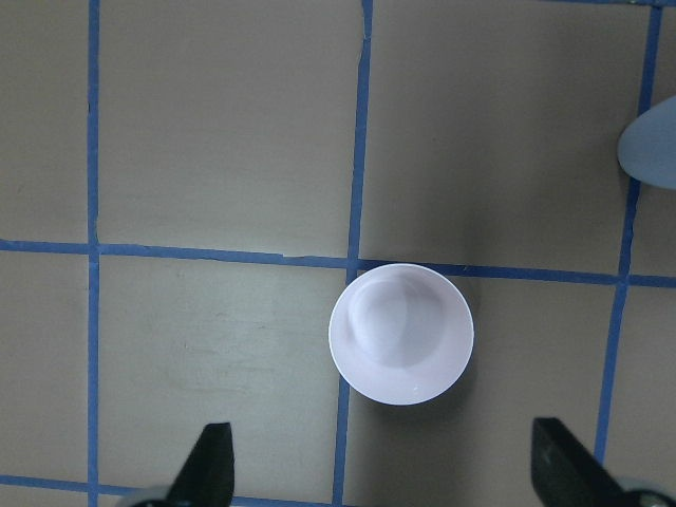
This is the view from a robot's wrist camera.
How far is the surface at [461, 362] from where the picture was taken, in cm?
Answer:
41.0
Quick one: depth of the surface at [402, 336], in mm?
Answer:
449
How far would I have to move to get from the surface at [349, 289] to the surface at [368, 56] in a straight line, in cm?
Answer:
20.3
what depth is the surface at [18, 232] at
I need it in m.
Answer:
0.457
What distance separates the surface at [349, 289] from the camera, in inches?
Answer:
16.2
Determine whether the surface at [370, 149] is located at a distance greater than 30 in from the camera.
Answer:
No.
